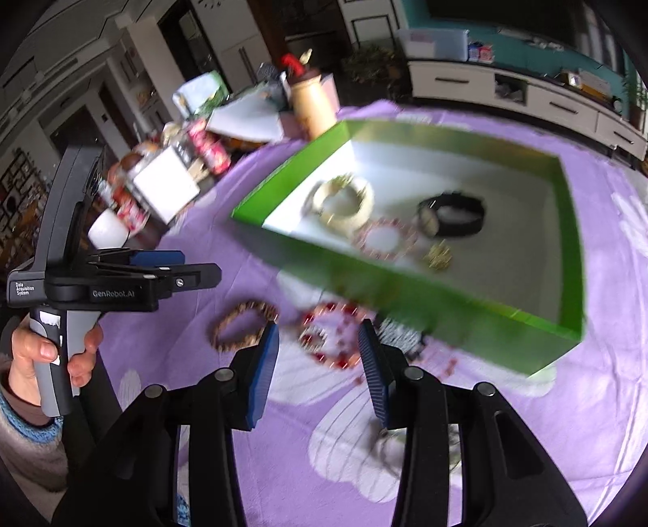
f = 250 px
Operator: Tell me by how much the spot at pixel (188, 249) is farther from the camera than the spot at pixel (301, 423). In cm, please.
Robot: 17
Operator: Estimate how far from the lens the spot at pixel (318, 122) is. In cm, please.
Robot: 40
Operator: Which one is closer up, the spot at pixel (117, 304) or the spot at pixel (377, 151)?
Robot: spot at pixel (117, 304)
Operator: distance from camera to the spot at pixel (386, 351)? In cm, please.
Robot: 9
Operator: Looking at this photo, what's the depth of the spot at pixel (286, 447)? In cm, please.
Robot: 15
